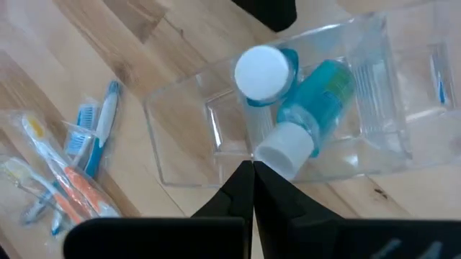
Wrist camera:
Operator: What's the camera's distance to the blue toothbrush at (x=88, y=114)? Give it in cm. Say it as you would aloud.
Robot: twenty-four centimetres
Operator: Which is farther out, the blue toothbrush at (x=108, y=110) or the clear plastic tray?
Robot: the blue toothbrush
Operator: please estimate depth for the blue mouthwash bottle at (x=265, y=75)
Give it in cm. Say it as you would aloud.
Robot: nine centimetres
